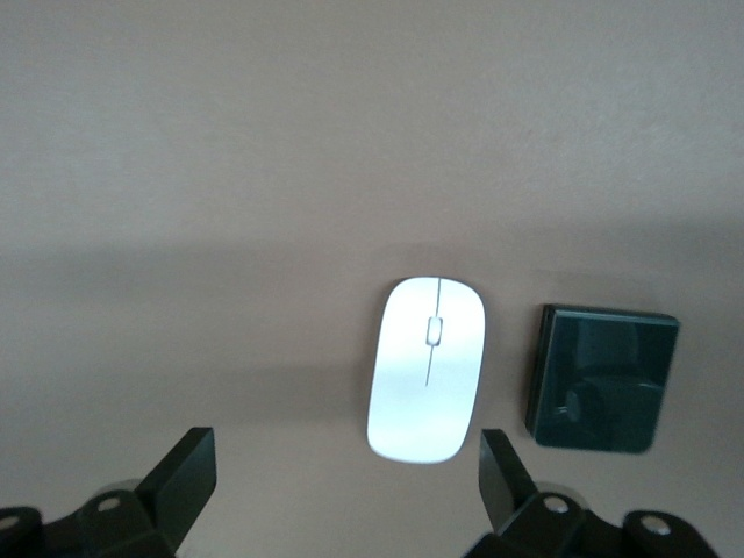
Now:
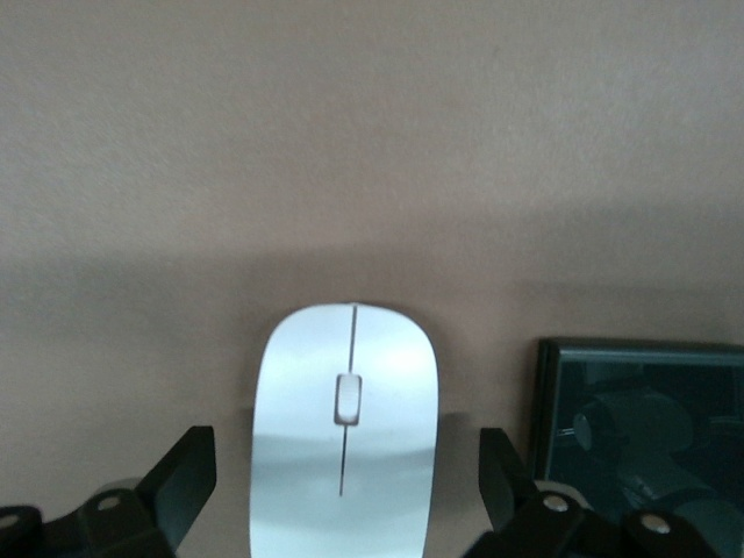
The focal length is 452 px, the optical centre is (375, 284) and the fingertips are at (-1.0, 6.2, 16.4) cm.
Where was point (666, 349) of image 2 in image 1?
[619, 313]
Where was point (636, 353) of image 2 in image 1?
[601, 314]
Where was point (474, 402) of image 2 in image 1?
[501, 343]
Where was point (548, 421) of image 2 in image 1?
[543, 362]
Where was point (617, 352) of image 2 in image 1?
[590, 313]
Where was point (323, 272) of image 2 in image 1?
[418, 258]
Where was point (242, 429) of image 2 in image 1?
[365, 355]
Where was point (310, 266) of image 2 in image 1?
[411, 254]
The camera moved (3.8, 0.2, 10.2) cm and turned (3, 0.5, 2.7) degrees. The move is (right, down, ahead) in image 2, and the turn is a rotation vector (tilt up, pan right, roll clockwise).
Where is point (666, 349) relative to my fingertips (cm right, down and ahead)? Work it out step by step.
Match in image 1: (619, 313)
Lens distortion: small
With the camera's turn undone = (619, 313) rotated by (-3, -0.5, -2.7) degrees = (617, 325)
Shift in x = 617 - 666 = -49 px
Pixels from centre = 617 - 375 = 242 px
Depth = (focal length * move right - pixels from centre * move ahead) / shift = (452 * 3.8 - 242 * 10.2) / (-49) = (1717.6 - 2468.4) / (-49) = -750.8 / (-49) = 15.3 cm
Right of the camera = (x - centre x) * depth / focal length = (666 - 375) * 15.3 / 452 = 9.9 cm
Down from the camera = (y - centre y) * depth / focal length = (349 - 284) * 15.3 / 452 = 2.2 cm
From the fingertips = (right, down, depth) - fingertips = (9.9, 2.2, 15.3) - (-1.0, 6.2, 16.4) = (10.9, -4.0, -1.1) cm
If I closed now, would that point be between the fingertips? no
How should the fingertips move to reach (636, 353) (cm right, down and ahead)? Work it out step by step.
Match in image 1: (601, 314)
Lens distortion: small
With the camera's turn undone = (601, 314) rotated by (-3, -0.5, -2.7) degrees = (599, 327)
Shift in x = 599 - 636 = -37 px
Pixels from centre = 599 - 375 = 224 px
Depth = (focal length * move right - pixels from centre * move ahead) / shift = (452 * 3.8 - 224 * 10.2) / (-37) = (1717.6 - 2284.8) / (-37) = -567.2 / (-37) = 15.3 cm
Right of the camera = (x - centre x) * depth / focal length = (636 - 375) * 15.3 / 452 = 8.8 cm
Down from the camera = (y - centre y) * depth / focal length = (353 - 284) * 15.3 / 452 = 2.3 cm
From the fingertips = (right, down, depth) - fingertips = (8.8, 2.3, 15.3) - (-1.0, 6.2, 16.4) = (9.8, -3.9, -1.1) cm
If I closed now, would that point be between the fingertips? no
